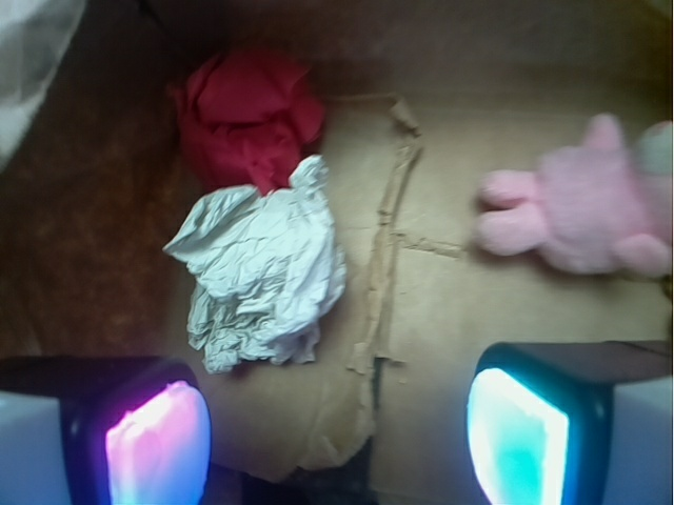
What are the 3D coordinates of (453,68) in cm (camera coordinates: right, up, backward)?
(5.3, 7.6, -13.5)

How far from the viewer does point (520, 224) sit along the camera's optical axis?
11.1 centimetres

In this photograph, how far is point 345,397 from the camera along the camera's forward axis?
11.4cm

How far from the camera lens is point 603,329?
0.386ft

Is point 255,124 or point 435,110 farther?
point 435,110

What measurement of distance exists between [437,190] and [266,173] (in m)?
0.07

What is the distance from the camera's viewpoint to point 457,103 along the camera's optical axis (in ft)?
0.46

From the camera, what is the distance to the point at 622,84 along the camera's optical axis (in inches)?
4.99

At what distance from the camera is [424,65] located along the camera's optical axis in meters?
0.14

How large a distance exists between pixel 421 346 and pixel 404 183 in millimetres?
63

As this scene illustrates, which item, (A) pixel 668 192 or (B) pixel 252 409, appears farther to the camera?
(B) pixel 252 409

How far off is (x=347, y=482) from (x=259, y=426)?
0.118 feet

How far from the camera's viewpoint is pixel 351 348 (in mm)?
122

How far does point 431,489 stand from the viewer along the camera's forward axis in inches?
4.53

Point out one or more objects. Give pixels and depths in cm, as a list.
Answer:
- white paper [264, 268]: 9.5 cm
- pink plush bunny [589, 210]: 10.0 cm

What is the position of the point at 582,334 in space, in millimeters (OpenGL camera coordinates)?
(94, -27, -118)

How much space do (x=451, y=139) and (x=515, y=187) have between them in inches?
1.43
